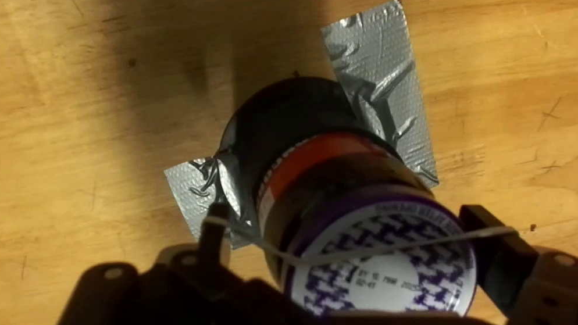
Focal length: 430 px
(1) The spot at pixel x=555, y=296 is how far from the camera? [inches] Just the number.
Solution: 3.8
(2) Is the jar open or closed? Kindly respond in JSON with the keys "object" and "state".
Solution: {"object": "jar", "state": "closed"}
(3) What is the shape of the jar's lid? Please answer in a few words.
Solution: Round and flat
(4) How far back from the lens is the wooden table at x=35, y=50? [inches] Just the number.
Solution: 8.7
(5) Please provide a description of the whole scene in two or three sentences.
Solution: A jar with a purple and white patterned lid is positioned between the dark fingers of a gripper, above a light wooden surface. Beyond the jar is a dark, rounded object, with pieces of silver tape beside it stuck to the wood. A thin, pale band stretches across the view in front of the jar's lid.
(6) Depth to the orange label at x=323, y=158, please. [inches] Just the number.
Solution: 6.9
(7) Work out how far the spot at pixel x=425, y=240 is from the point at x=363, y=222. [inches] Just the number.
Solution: 0.8
